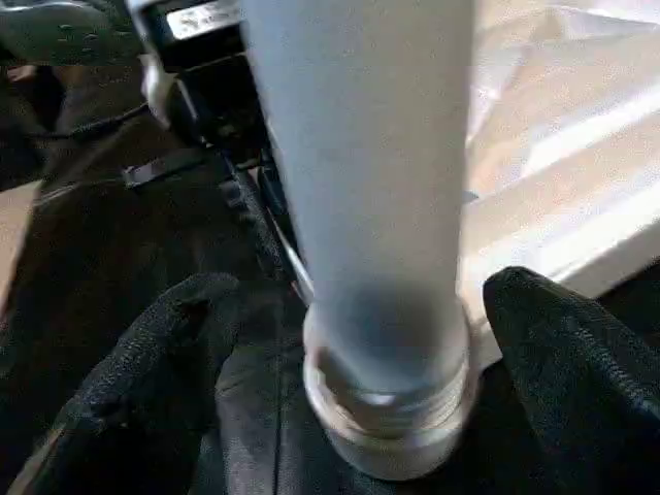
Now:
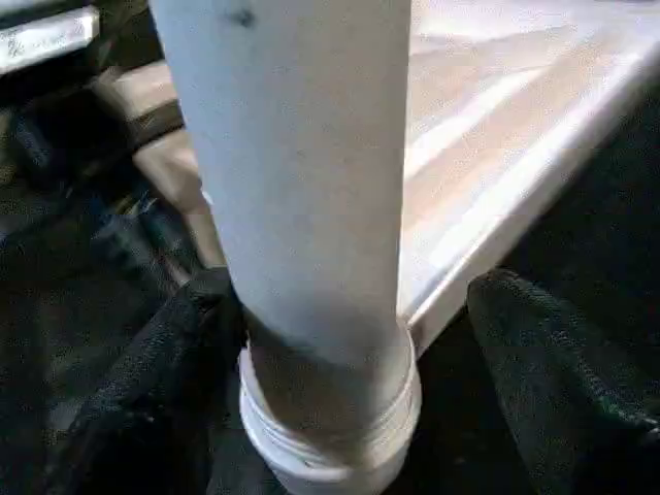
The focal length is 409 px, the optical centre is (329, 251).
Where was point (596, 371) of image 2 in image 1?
on the gripper
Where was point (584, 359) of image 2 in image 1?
on the gripper
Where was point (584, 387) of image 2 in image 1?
on the gripper
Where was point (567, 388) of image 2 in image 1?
on the gripper
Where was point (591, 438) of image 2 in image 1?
on the gripper
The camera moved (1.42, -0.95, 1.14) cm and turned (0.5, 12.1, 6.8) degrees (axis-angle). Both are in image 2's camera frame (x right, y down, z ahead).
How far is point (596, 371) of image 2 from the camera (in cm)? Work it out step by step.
Same point in image 1: it moves with the camera, so can't triangulate
Depth by eye ≈ 6.3 cm
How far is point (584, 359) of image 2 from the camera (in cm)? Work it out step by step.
Same point in image 1: it moves with the camera, so can't triangulate
Depth by eye ≈ 6.5 cm
